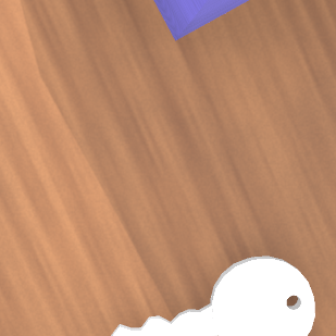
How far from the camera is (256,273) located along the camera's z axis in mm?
172

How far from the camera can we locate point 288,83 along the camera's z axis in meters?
0.17

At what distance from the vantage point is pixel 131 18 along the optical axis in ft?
0.55

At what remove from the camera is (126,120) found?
0.553 ft

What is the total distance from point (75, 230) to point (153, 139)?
33 millimetres

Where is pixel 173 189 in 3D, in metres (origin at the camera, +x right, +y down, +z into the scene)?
(0.001, 0.006, 0.171)

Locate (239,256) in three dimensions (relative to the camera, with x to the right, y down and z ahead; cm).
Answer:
(1.9, 2.4, 17.4)

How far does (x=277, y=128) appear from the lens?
0.564 feet

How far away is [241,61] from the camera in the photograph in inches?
6.68

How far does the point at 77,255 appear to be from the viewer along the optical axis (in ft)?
0.56

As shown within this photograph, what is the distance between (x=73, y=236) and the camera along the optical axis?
0.17 m

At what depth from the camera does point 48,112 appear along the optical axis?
0.17m

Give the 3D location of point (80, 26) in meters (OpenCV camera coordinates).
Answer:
(-0.023, -0.037, 0.165)
